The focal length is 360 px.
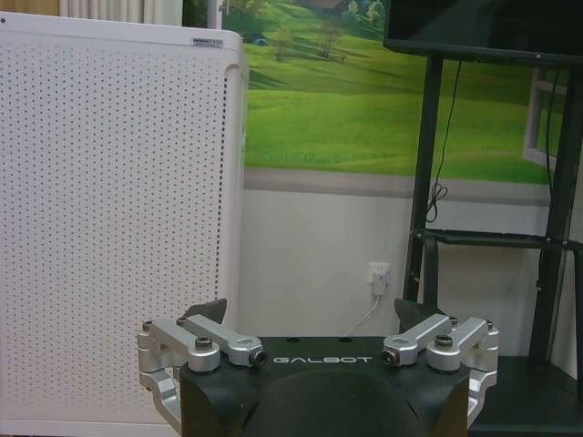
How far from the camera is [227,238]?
877 millimetres

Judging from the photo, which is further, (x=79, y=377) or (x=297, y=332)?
(x=297, y=332)

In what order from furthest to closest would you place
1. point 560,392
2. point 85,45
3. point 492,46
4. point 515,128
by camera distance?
point 515,128 → point 560,392 → point 492,46 → point 85,45

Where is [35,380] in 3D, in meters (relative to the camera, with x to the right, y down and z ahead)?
(-0.646, 0.392, 0.895)

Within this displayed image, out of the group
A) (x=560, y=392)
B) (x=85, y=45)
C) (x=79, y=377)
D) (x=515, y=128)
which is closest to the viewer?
(x=85, y=45)

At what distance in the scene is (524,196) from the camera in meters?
1.392

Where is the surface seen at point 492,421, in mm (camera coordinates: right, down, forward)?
(585, 576, 1039)

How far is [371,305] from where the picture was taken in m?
1.438

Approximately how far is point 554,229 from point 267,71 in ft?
3.940

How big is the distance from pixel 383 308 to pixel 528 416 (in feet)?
1.841

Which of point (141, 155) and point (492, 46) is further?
point (492, 46)

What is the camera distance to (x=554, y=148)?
1.364 m

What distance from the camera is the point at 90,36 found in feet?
2.611

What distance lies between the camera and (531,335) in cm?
137.0

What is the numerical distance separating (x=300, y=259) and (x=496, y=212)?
79.4 centimetres

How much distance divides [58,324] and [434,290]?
1056 millimetres

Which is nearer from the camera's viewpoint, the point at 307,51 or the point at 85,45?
the point at 85,45

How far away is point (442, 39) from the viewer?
3.502ft

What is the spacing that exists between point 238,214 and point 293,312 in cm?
59.5

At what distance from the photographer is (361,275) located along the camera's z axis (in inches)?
55.95

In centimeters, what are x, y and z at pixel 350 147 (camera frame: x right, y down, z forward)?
(21.9, -29.2, 135.7)

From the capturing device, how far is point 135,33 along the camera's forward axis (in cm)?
79.8

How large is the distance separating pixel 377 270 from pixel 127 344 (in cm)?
91.5
